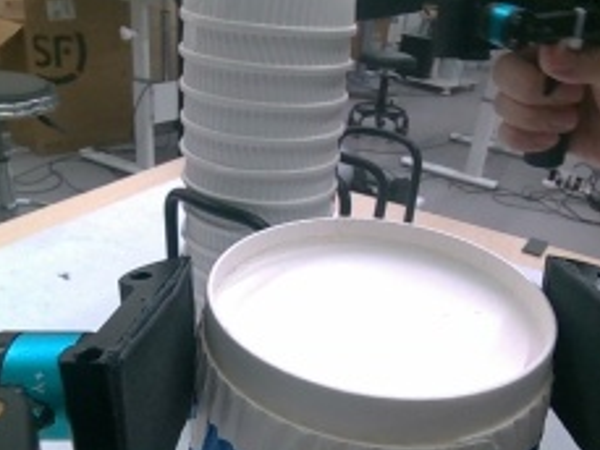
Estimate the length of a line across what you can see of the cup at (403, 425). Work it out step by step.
Real size ≈ 5.2 cm
Edges: (198, 402), (539, 441)
Size in the image = √((539 − 198)² + (441 − 402)²) = 343 px
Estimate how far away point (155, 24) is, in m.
2.141
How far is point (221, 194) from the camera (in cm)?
26.0
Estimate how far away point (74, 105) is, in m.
2.472
